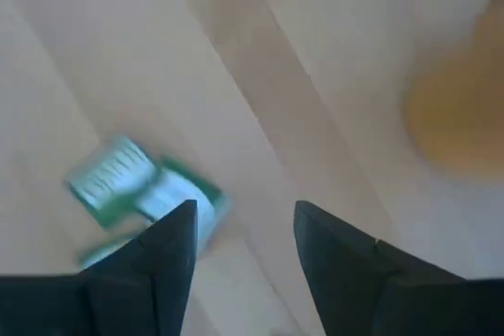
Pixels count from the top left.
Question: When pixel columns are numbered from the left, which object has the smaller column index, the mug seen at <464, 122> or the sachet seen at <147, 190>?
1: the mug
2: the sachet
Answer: 2: the sachet

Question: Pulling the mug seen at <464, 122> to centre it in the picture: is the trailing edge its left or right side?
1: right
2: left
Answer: 1: right

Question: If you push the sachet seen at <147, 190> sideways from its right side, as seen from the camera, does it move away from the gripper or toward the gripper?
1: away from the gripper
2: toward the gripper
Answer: 1: away from the gripper

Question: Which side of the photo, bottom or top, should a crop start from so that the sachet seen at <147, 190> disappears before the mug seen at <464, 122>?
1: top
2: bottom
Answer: 2: bottom

